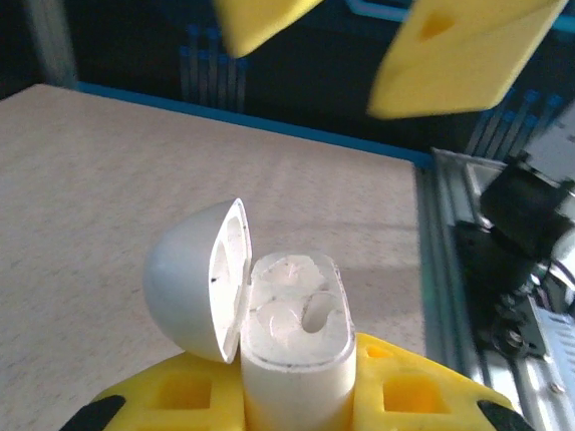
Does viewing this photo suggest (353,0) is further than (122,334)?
Yes

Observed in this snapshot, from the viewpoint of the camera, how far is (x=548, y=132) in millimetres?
352

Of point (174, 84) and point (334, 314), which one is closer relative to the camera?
point (334, 314)

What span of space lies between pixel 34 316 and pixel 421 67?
0.40m

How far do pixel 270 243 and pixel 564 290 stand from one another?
13.89 inches

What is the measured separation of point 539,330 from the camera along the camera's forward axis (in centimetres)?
39.6

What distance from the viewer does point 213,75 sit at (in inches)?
28.12

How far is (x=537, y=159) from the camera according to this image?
35.6cm

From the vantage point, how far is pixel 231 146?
0.63 metres

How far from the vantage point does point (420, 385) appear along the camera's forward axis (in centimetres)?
6.6

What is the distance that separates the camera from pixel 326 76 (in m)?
0.67

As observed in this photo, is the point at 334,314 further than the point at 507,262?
No

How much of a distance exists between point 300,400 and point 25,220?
1.622 ft

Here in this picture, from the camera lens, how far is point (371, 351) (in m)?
0.07

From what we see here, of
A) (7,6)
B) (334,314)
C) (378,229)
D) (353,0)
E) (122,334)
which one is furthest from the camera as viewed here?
(7,6)

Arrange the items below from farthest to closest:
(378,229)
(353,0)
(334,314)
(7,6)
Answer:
1. (7,6)
2. (353,0)
3. (378,229)
4. (334,314)

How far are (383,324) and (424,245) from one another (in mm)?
158

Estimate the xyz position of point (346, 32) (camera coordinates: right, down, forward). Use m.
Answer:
(0.095, -0.294, 0.621)

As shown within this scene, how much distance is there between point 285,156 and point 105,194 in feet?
0.88

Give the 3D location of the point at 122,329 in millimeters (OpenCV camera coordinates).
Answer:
(-149, 103, 355)

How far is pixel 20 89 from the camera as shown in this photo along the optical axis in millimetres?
703

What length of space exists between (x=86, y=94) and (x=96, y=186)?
0.31 m

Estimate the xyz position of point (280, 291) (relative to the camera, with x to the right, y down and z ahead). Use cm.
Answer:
(-0.1, 1.4, 7.3)
